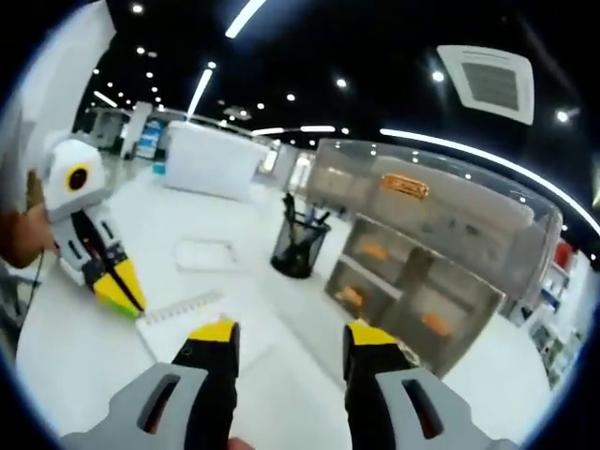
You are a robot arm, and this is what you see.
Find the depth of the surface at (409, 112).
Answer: I'd say 252.0 cm.
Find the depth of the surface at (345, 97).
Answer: I'd say 294.8 cm.
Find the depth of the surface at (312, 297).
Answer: I'd say 29.4 cm.
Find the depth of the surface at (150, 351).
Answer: I'd say 10.9 cm.
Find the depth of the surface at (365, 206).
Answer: I'd say 14.3 cm.
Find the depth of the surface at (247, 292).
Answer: I'd say 25.6 cm.
